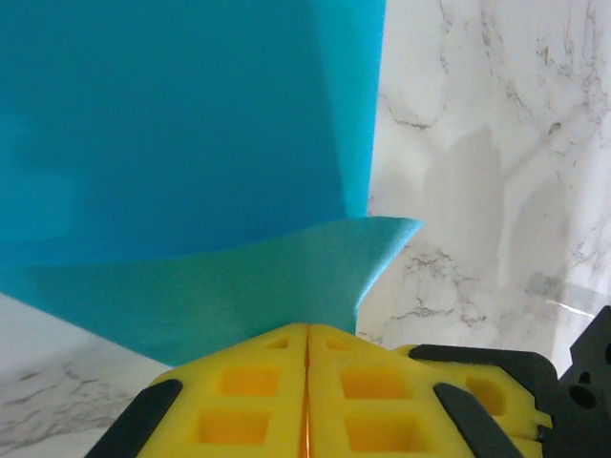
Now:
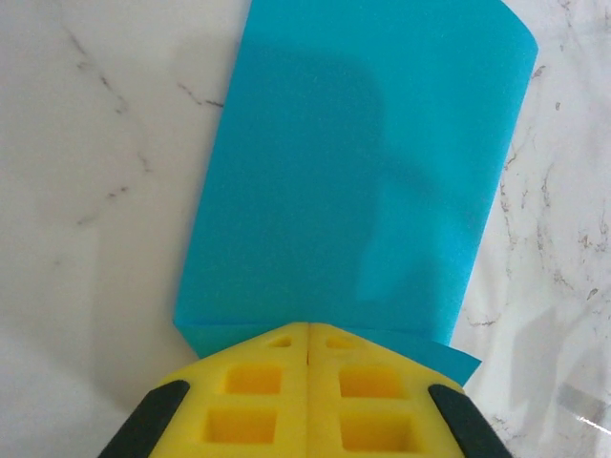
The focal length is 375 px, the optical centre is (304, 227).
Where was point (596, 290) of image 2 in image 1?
[559, 125]
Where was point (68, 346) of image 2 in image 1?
out of view
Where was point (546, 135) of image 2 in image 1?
out of view
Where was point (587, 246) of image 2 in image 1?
[548, 63]
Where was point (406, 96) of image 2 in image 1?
out of view
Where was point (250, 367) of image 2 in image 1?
moved
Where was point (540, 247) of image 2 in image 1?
[487, 43]
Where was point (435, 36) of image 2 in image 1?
out of view
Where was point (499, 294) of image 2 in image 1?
[433, 90]
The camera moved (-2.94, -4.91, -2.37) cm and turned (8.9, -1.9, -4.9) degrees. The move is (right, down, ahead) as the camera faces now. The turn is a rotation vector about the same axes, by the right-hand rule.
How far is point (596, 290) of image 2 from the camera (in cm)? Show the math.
In image 1: (559, 125)
Lens distortion: small
Corrected for the turn = (559, 125) rotated by (-8.9, 1.9, 4.9) degrees = (576, 206)
Disparity in y = 206 - 290 = -84 px
Pixels from centre = 206 - 227 = -21 px
Depth = (focal length · move down - pixels from centre · move ahead) / disparity = (375 · (-4.91) - (-21) · (-2.37)) / (-84) = (-1841.25 - 49.77) / (-84) = -1891.02 / (-84) = 22.5 cm
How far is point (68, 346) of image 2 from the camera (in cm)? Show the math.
In image 1: out of view, so can't triangulate
Depth ≈ 6.3 cm
